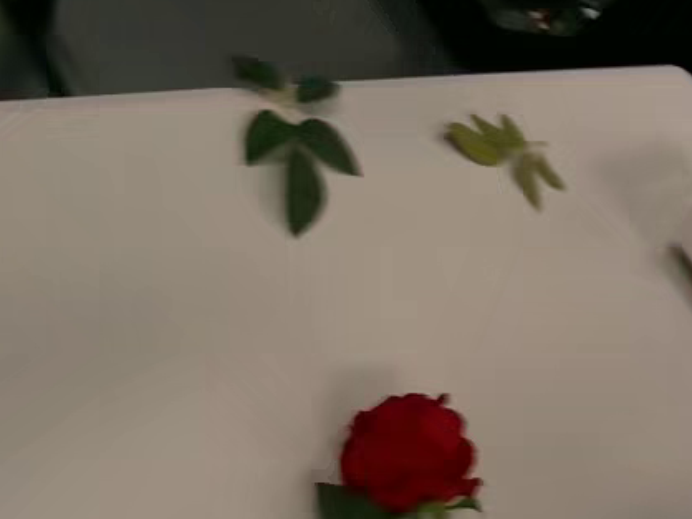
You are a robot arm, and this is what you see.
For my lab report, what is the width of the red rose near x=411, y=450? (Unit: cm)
7.2 cm.
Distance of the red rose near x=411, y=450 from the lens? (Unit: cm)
34.9 cm.
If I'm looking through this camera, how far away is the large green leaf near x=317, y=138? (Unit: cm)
49.5 cm.
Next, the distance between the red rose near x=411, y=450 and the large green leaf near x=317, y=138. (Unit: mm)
269 mm.
